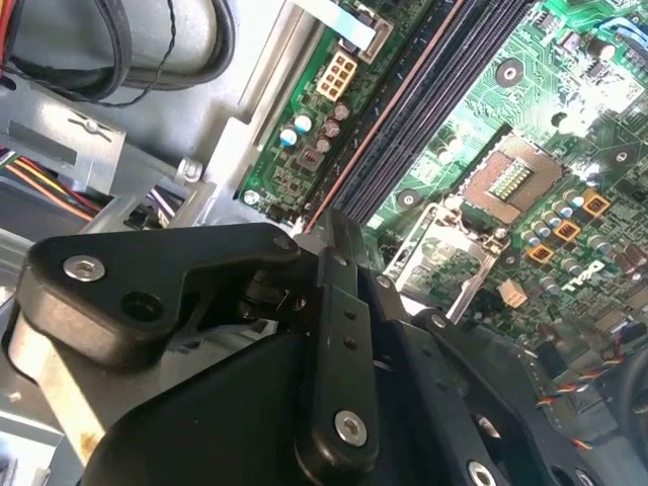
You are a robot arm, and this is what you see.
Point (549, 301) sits 251mm from the camera.
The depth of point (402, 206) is 218mm.
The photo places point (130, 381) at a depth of 66mm.
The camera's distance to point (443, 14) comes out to 144mm.
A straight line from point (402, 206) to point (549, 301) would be 119mm long.
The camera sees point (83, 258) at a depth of 71mm.
